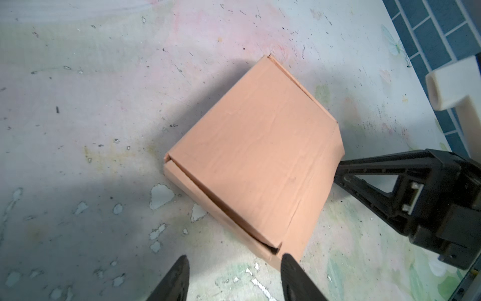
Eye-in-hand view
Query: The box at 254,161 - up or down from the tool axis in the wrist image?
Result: Up, in its own frame.
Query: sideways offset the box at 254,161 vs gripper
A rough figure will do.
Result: I'd say 2 centimeters right.
